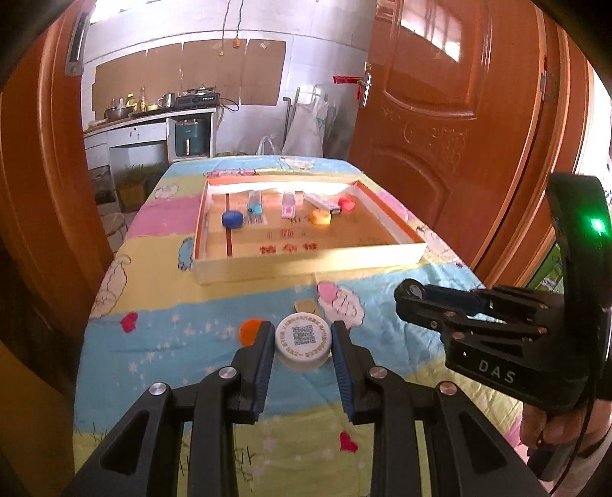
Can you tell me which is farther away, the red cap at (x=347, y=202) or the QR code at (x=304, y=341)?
the red cap
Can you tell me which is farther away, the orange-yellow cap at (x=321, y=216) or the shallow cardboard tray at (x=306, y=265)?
the orange-yellow cap
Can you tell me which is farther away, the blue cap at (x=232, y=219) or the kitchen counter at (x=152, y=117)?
the kitchen counter
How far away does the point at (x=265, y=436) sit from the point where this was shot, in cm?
13.5cm
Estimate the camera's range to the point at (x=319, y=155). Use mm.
1435mm
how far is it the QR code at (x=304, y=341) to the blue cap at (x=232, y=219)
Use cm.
23.6cm
